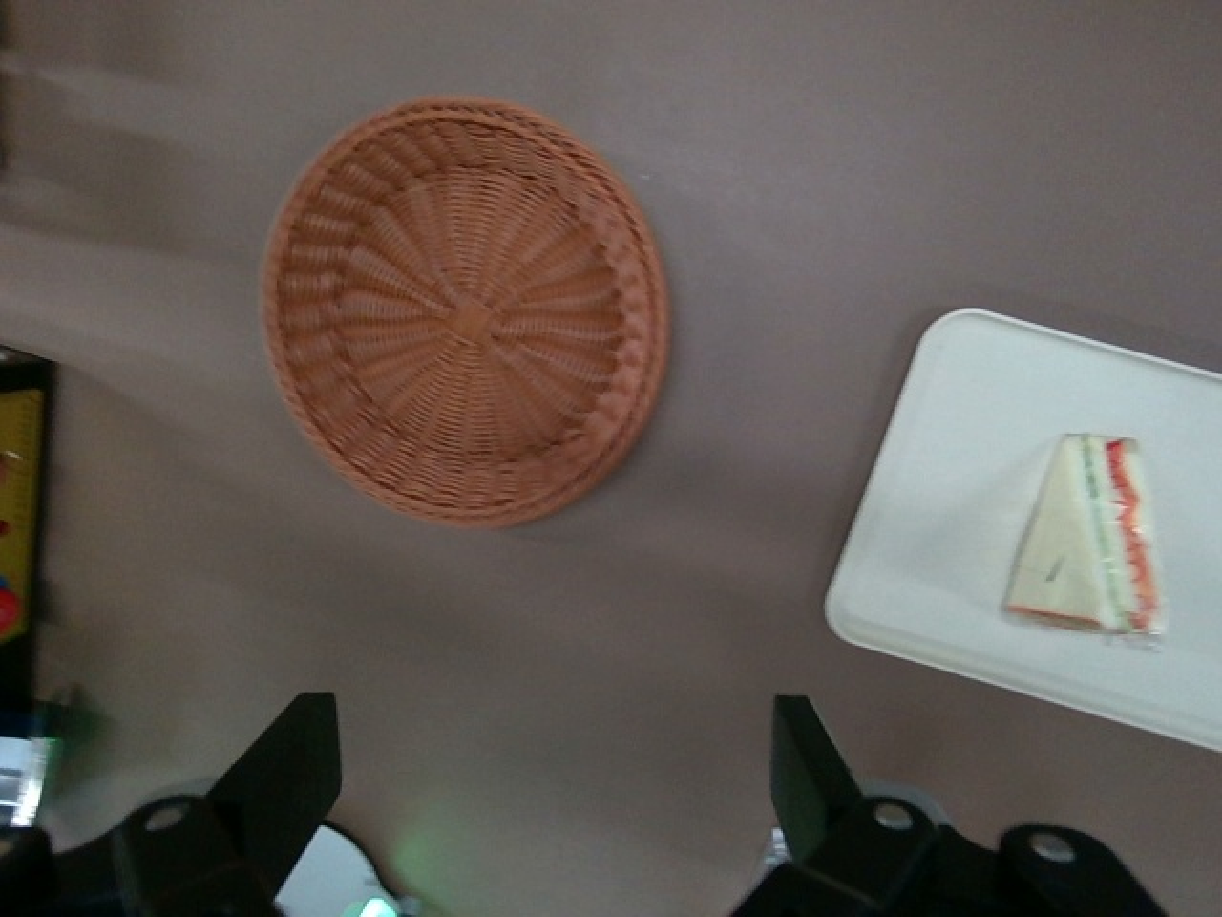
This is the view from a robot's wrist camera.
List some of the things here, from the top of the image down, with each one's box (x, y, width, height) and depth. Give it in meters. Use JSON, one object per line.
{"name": "brown wicker basket", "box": [263, 99, 405, 428], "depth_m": 0.552}
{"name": "white tray", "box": [827, 309, 395, 442], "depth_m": 0.566}
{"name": "black and yellow box", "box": [0, 346, 55, 363], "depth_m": 0.598}

